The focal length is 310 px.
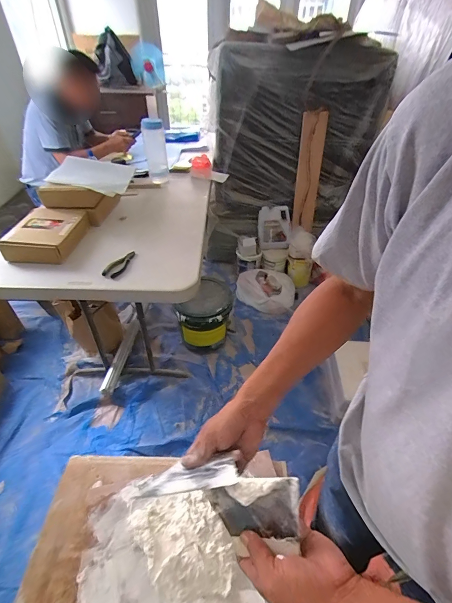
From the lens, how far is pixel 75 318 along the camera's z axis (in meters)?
1.444

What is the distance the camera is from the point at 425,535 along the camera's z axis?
290 millimetres

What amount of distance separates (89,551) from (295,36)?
2059 millimetres

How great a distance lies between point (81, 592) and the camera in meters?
0.539

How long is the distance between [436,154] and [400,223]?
5.7 cm

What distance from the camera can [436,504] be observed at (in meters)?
0.272

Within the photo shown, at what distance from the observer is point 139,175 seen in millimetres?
1562

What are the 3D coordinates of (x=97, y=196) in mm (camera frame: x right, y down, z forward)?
(-505, -413, 1236)

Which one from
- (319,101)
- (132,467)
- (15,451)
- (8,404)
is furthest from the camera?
(319,101)

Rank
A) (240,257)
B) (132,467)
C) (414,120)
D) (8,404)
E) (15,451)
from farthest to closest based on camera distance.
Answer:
1. (240,257)
2. (8,404)
3. (15,451)
4. (132,467)
5. (414,120)

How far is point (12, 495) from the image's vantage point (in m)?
1.215

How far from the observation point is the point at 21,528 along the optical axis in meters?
1.127

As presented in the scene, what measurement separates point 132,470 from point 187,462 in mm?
340

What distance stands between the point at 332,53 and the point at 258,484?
171.9cm

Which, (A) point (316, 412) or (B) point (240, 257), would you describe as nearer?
(A) point (316, 412)

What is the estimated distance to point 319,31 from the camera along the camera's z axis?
1.512m

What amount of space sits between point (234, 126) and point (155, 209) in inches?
28.10

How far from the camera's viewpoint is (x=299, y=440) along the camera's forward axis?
1.394 metres

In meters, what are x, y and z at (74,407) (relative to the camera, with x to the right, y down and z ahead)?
(-0.705, 0.491, 1.457)

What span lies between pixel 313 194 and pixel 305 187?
0.068 m

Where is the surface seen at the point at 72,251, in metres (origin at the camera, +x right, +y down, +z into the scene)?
(-0.558, -0.180, 1.139)

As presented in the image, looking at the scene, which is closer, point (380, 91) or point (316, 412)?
point (316, 412)

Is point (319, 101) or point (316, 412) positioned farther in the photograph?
point (319, 101)
